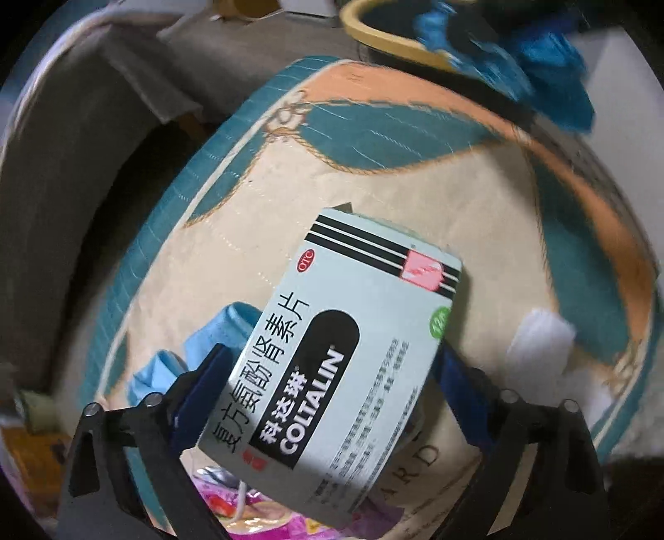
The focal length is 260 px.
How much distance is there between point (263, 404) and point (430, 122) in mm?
185

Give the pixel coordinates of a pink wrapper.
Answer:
(248, 506)

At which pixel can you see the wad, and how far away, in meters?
(543, 344), 0.097 meters

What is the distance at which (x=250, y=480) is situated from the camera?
0.247ft

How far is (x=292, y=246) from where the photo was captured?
0.496 feet

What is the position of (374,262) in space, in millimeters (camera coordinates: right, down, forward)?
(17, -5, 105)

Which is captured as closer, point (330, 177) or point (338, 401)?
point (338, 401)

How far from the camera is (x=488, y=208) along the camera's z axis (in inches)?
4.83

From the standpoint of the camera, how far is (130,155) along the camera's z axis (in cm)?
39.6

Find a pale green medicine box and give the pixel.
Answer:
[344, 361]

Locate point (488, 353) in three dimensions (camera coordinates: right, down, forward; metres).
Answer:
(0.082, 0.041, 0.112)

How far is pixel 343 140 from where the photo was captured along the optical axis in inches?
6.05

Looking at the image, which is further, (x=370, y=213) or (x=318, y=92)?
(x=318, y=92)

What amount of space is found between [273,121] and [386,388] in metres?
0.191

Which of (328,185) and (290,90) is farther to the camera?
(290,90)

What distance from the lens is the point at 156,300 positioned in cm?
16.6

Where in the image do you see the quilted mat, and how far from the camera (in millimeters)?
[373, 199], 143 millimeters

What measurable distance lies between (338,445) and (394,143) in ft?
0.540

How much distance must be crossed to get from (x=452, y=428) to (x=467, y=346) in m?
0.047

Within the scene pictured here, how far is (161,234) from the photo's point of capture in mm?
171

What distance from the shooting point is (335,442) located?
79 mm
